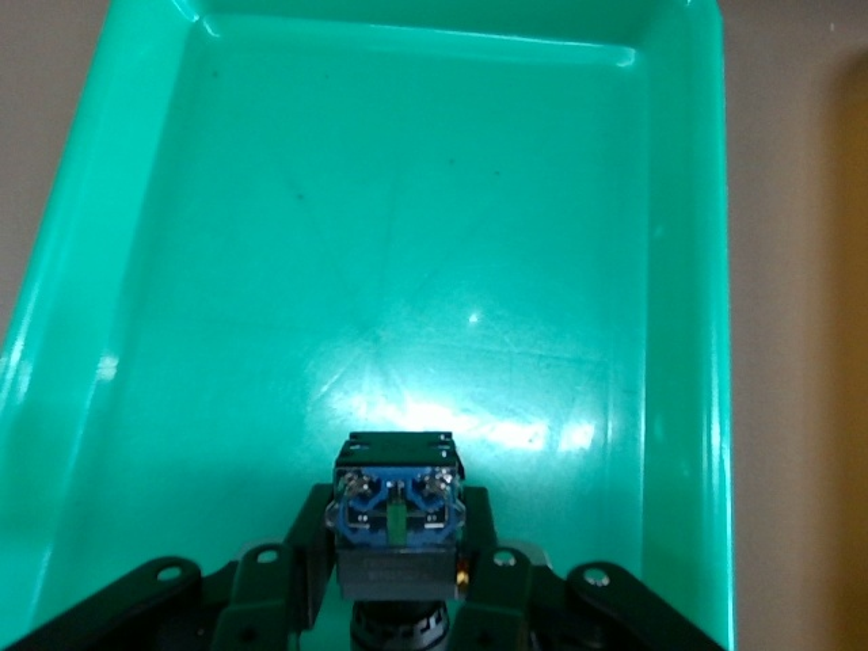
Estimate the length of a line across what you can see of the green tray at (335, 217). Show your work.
True size ~ 25.2 cm
Edges: (12, 324), (727, 324)
Apparent size = 727 - 12 = 715 px
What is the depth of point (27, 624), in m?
0.18
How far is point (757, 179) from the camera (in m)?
0.22
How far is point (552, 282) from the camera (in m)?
0.21
